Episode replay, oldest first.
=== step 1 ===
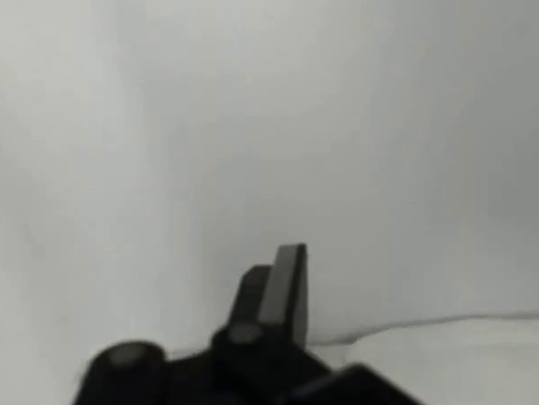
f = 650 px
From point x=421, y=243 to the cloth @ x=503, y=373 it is 8 cm.
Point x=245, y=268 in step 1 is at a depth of 32 cm.
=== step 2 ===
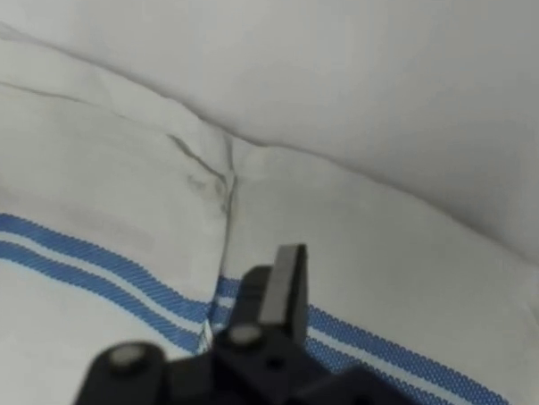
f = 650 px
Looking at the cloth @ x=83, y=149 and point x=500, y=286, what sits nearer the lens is point x=500, y=286.
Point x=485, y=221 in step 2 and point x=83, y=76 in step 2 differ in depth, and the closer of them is point x=485, y=221 in step 2.
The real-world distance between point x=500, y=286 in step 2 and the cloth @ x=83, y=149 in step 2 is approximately 18 cm.
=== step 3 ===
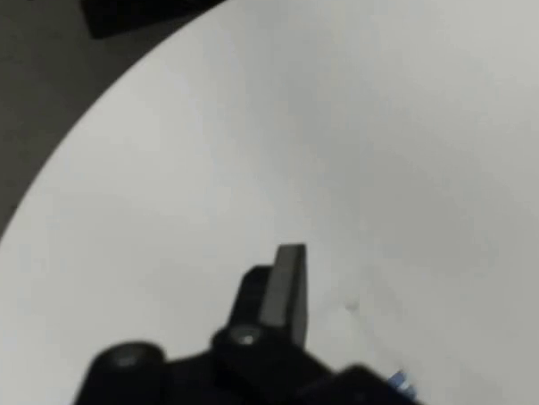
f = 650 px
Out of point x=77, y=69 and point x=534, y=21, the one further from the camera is point x=77, y=69.
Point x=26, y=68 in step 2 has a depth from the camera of 28 cm.
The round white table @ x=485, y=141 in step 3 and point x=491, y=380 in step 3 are 21 cm apart.
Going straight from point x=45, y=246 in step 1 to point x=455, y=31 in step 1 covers 21 cm.
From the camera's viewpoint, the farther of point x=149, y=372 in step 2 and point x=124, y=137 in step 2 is point x=124, y=137 in step 2.
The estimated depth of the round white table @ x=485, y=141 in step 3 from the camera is 54 cm.
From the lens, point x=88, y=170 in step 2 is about 28 cm away.
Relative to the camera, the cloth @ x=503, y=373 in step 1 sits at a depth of 31 cm.
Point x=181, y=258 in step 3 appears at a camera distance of 55 cm.
